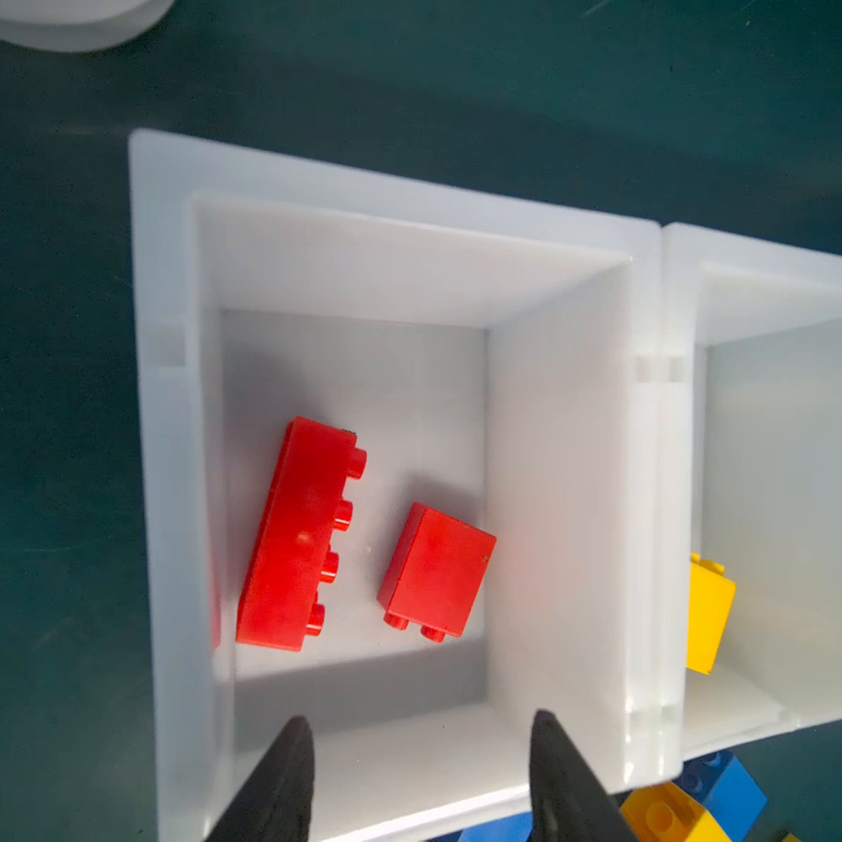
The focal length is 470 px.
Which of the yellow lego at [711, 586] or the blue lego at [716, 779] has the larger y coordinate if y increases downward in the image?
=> the blue lego
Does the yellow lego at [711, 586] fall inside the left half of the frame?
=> no
